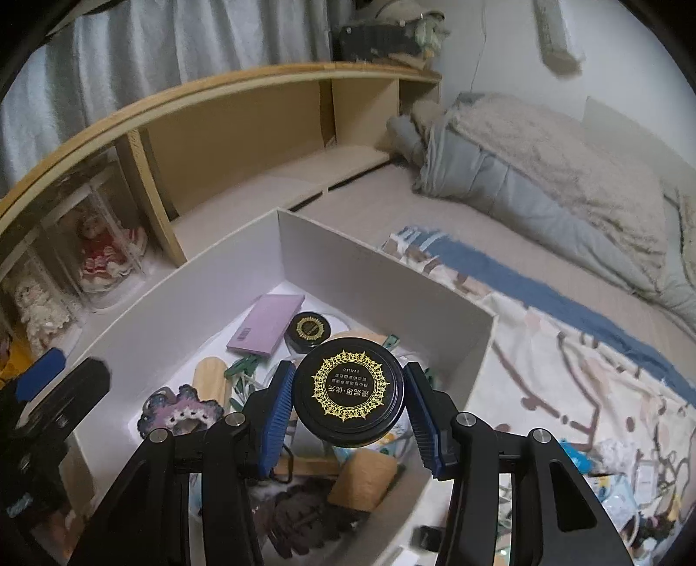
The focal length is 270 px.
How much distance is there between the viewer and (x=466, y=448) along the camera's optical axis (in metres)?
0.065

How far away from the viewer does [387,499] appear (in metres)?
0.165

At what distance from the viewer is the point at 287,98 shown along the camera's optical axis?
23.52 inches

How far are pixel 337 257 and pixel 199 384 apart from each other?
0.196 m

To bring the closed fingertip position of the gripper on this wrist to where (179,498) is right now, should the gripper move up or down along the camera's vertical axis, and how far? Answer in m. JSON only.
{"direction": "down", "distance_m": 0.021}

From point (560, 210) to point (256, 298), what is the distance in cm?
62.6

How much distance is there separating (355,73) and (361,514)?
73.9 centimetres

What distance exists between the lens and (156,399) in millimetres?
184

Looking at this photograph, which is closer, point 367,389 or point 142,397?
point 367,389

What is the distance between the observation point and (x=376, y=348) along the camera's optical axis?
0.374 ft

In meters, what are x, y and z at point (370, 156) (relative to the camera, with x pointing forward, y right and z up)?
(0.710, 0.062, 0.422)

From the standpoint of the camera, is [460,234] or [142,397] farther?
[460,234]

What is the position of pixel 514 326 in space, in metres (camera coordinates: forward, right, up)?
(0.307, 0.218, -0.035)

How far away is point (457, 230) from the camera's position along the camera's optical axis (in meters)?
0.496

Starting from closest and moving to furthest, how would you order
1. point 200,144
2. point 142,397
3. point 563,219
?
point 142,397
point 563,219
point 200,144

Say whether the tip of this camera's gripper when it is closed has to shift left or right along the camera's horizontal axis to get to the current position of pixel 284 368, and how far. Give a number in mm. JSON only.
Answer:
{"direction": "left", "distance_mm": 28}

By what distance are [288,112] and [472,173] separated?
537mm

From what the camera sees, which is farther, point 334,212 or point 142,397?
point 334,212

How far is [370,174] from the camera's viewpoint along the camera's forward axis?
0.670m

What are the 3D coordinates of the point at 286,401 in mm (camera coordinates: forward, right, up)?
(97, -25, -39)

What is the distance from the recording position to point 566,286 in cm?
39.4

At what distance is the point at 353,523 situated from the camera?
6.29 inches

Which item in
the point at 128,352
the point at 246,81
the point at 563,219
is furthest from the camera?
the point at 563,219

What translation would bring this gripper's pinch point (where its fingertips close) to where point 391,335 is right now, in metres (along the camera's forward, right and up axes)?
(0.149, 0.043, -0.001)

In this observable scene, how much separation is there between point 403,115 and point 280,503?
0.867m

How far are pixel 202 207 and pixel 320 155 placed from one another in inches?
15.79

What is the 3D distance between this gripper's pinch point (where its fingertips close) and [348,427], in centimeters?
3.8
